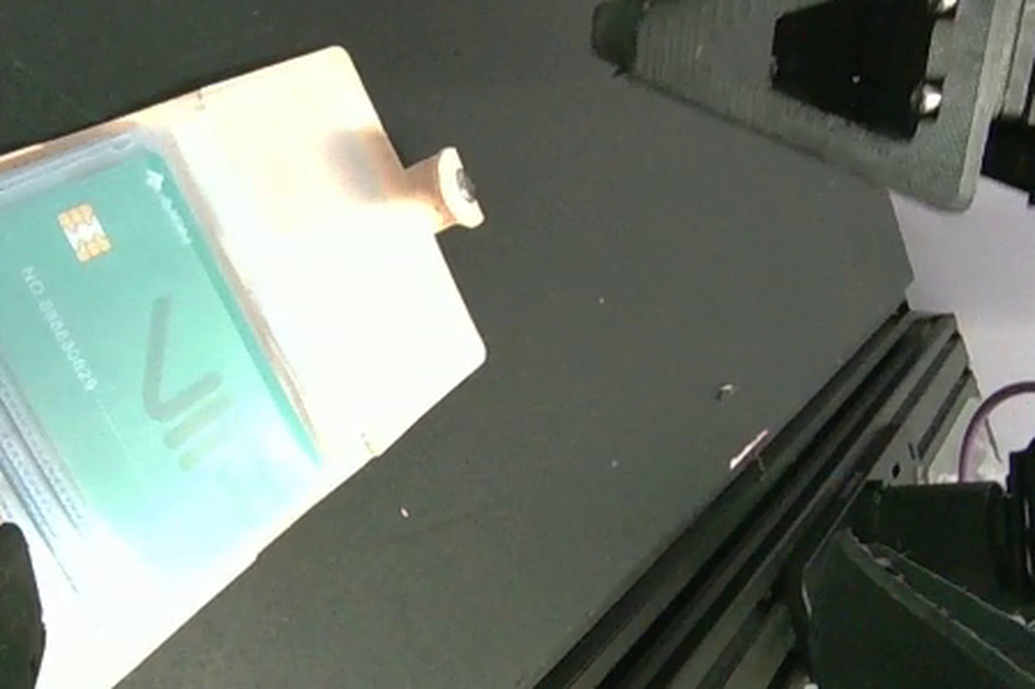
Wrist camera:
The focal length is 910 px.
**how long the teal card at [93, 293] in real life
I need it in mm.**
89 mm

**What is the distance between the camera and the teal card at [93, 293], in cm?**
18.6 cm

